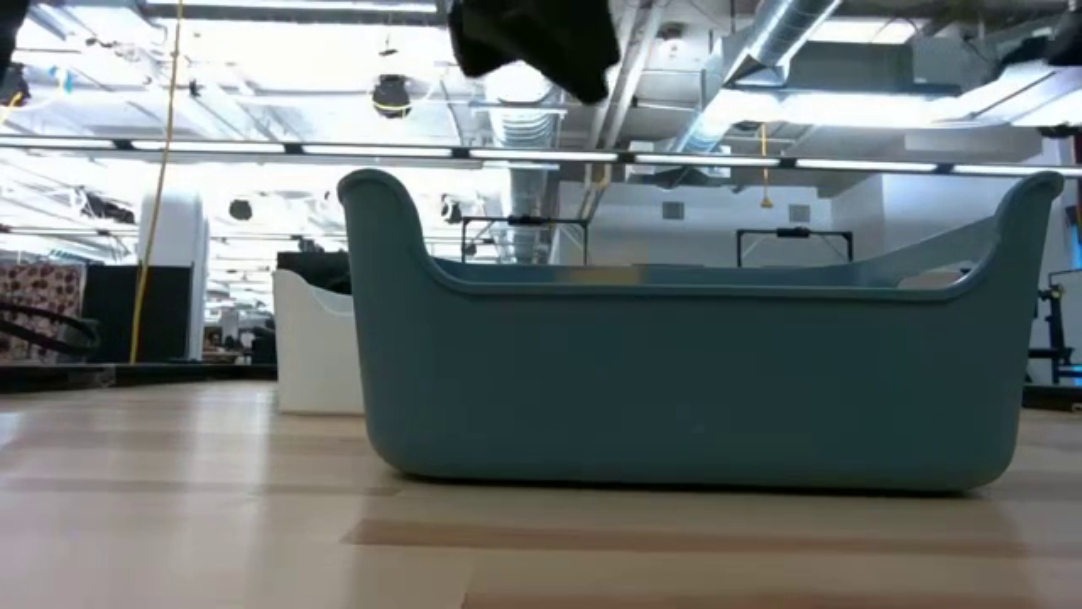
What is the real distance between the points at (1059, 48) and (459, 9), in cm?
33.9
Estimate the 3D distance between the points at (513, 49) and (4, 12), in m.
0.366
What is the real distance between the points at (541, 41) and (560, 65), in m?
0.014
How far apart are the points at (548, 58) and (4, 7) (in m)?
0.384
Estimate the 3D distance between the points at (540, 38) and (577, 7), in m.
0.035
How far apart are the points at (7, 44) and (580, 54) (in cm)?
41.0
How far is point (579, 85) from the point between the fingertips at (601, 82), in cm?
1.3
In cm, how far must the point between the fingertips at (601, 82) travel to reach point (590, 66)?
1.4
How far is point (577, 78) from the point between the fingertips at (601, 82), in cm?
1.4
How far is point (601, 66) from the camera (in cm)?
20.6
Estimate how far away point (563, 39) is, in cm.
20.8
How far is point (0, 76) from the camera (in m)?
0.370
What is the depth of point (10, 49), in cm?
36.8
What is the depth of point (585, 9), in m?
0.203
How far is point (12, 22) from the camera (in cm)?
36.4
